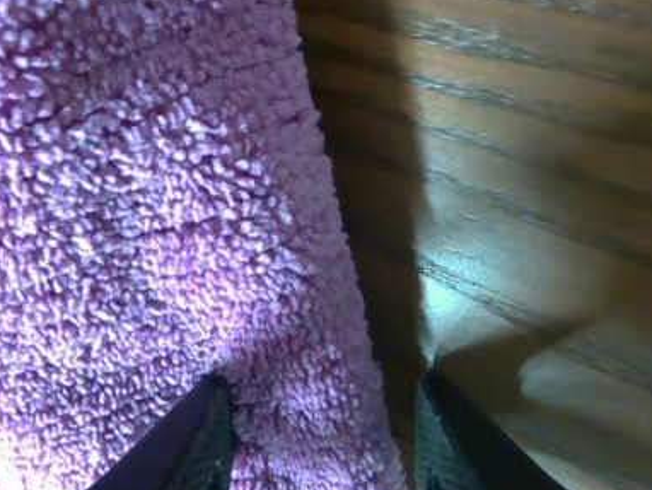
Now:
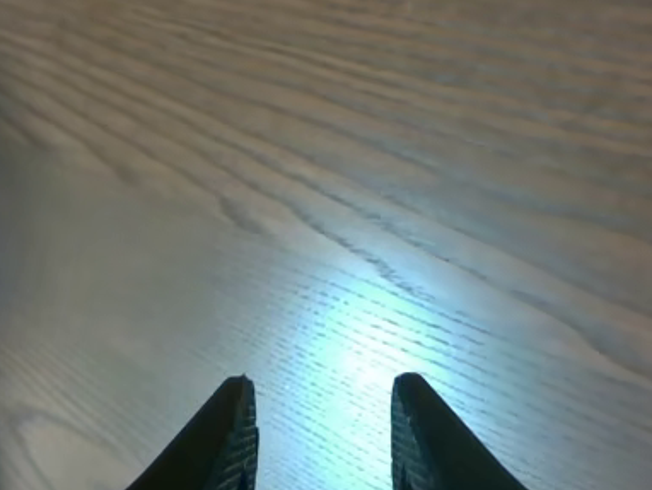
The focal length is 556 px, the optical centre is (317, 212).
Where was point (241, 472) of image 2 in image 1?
on the gripper
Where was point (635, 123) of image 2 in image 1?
out of view
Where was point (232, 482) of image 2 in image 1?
on the gripper
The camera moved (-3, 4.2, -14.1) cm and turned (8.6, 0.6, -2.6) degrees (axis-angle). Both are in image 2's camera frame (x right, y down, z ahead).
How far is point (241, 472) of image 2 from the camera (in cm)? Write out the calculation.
In image 1: it moves with the camera, so can't triangulate
Depth by eye ~ 8.1 cm
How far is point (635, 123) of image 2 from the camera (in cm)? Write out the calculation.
In image 1: out of view, so can't triangulate
Depth by eye ~ 18.9 cm
